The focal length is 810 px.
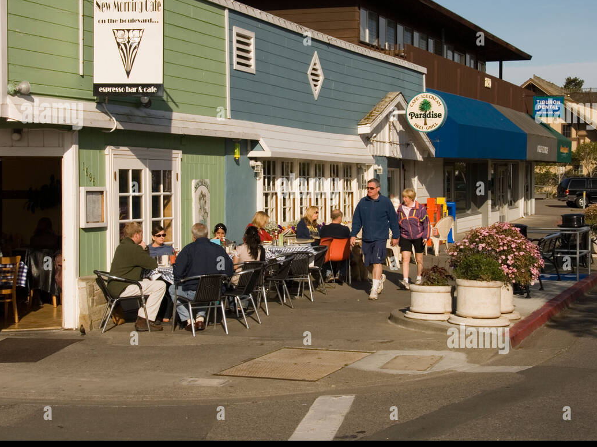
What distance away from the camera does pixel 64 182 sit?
10.8 meters

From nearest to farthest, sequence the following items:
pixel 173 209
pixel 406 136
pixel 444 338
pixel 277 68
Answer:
pixel 444 338, pixel 173 209, pixel 277 68, pixel 406 136

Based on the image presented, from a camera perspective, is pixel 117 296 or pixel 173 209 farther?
pixel 173 209

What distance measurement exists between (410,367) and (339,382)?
948 mm

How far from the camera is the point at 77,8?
10.9 meters

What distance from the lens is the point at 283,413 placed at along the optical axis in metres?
7.09

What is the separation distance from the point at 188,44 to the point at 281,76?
340 cm

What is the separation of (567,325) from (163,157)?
650 centimetres

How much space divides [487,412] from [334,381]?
1836 millimetres

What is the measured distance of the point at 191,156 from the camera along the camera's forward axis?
1322 centimetres

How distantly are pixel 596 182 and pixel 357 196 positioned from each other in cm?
3203

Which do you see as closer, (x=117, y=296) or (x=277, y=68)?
(x=117, y=296)

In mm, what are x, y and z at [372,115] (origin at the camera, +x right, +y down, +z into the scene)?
(1836, -2690, 19987)

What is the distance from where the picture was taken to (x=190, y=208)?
13.3m

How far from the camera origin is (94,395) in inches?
310

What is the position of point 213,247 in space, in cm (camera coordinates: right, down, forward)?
(-114, 32, 1081)

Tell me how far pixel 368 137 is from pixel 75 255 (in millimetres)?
10401

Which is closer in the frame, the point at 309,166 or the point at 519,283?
the point at 519,283

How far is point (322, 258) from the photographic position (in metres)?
14.0

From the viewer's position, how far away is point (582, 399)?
23.5ft

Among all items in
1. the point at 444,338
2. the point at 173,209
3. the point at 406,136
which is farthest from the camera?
the point at 406,136

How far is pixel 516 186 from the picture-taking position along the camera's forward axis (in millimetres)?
36309

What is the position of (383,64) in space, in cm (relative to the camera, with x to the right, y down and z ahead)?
(224, -418, 2111)
